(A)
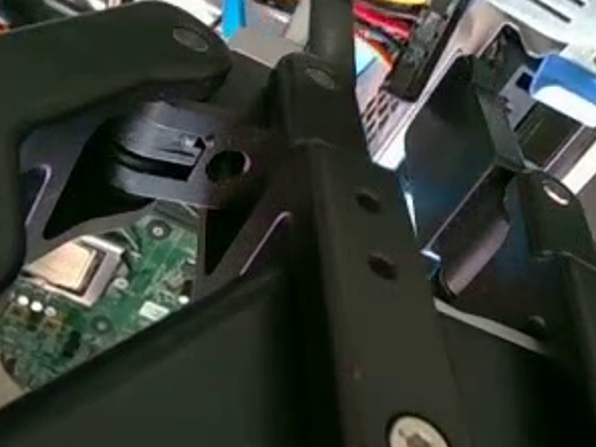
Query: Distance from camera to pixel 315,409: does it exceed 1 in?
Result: yep
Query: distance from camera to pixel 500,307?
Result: about 4.5 in
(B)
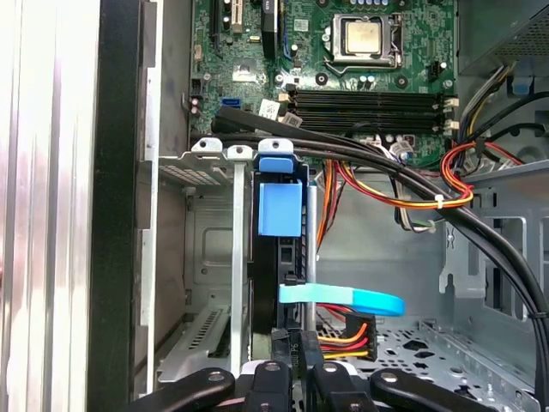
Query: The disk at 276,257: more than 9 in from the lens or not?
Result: nope
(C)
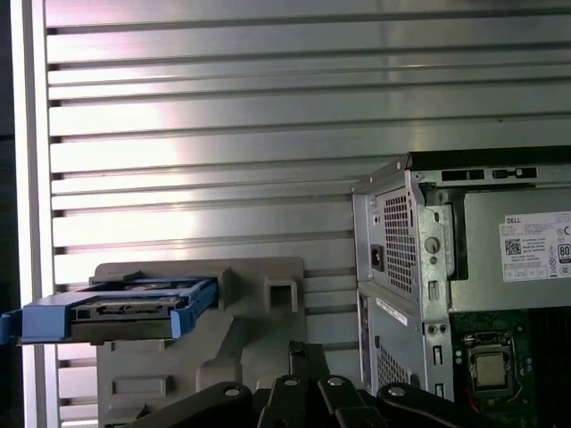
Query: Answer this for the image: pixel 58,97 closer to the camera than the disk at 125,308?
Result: nope
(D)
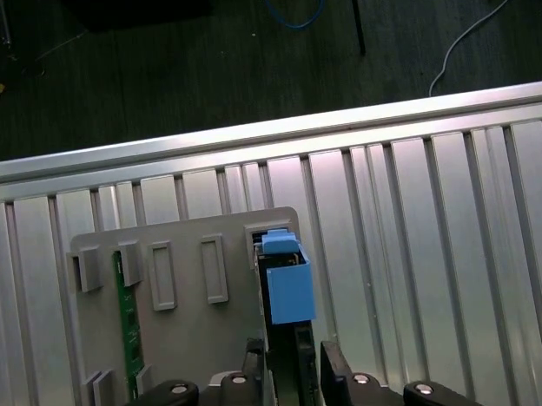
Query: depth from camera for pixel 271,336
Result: about 6.4 in
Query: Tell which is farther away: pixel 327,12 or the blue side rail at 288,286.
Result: pixel 327,12
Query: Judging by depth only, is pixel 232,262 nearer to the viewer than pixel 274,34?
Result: yep
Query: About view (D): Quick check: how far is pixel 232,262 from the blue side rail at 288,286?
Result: about 6.1 in
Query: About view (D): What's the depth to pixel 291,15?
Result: about 46.4 in
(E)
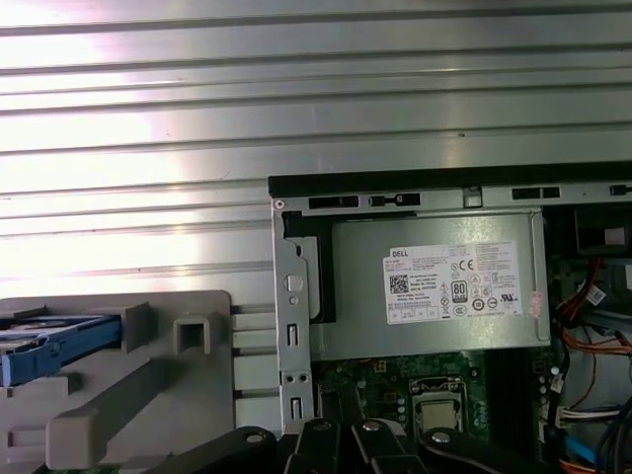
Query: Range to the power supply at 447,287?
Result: about 8.8 in
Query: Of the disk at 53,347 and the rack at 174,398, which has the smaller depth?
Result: the disk
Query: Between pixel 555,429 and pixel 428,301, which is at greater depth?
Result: pixel 555,429
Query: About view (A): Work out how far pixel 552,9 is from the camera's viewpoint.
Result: about 5.8 in
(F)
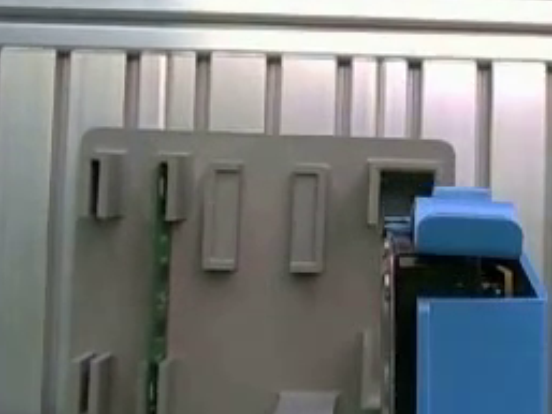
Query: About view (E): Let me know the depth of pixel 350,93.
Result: about 15.3 in
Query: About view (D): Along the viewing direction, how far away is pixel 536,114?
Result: about 13.0 in
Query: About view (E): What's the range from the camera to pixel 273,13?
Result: about 15.4 in
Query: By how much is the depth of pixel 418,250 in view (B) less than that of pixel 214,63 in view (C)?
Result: 2.2 in
